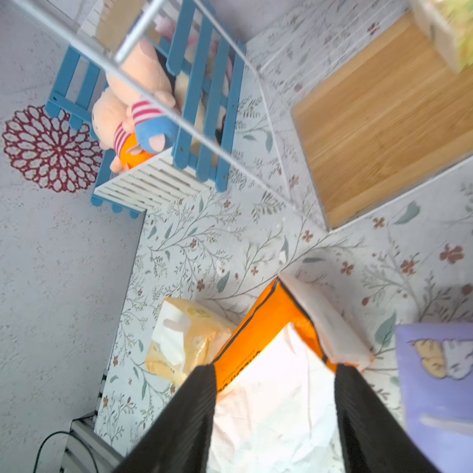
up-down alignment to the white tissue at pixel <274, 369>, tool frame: 4.2 in down
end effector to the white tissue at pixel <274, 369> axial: 3.4 in
